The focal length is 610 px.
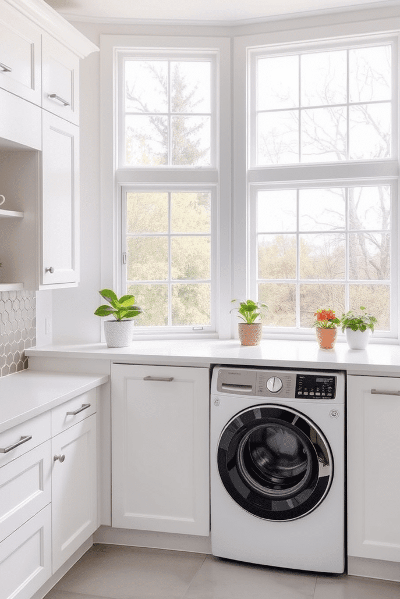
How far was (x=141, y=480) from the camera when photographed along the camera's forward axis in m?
2.87

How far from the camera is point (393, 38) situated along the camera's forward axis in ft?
10.3

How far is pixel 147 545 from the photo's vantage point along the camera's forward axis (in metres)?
2.96

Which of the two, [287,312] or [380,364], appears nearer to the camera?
[380,364]

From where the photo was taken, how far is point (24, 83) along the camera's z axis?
2.54 metres

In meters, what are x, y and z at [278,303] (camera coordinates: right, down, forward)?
(0.44, 0.02, 3.40)

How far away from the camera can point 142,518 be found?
288cm

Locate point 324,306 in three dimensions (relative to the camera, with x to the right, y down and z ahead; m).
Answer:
(0.68, 0.04, 3.30)

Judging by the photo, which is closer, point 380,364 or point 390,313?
point 380,364

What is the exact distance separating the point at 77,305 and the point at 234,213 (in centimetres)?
101

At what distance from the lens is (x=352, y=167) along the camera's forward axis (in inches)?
126

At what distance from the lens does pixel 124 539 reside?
2.99 metres

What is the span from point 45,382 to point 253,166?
1655 mm

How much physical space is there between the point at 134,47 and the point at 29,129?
110cm

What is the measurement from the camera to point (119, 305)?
3145 mm

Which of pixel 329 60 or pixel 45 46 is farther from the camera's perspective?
pixel 329 60

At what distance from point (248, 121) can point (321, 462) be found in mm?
1912

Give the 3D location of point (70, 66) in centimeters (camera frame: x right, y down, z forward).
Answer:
(-63, -114, 296)

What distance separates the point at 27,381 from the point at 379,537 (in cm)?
168

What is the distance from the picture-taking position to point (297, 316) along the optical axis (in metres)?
3.36

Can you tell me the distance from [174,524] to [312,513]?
66 cm
